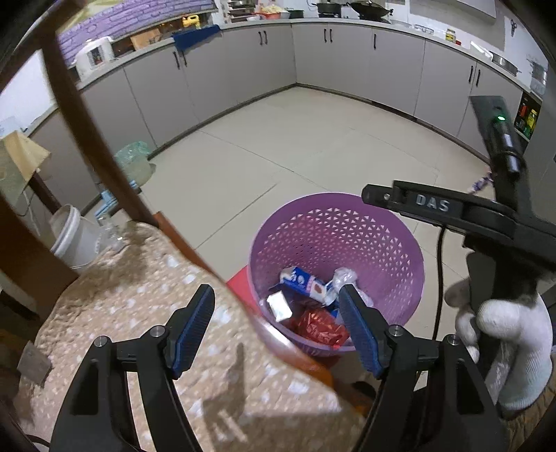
Input: The surface at (432, 172) — depth? I need it in meters.
Output: 0.949 m
Input: Guess how far the surface at (324, 203) is from the lens. I need it in meters.
Output: 0.311 m
Input: Could you estimate how far the surface at (288, 199) is from the camera? I need it in meters.
Output: 0.892 m
Input: Please determine whether the surface at (161, 333) is closer to the camera than the surface at (165, 305).
Output: yes
Input: How far away does the surface at (205, 172) sit from the point where this was shot? I need it in meters.
Output: 1.067 m
Input: depth of the surface at (391, 161)
I need it in meters.
Output: 1.013 m
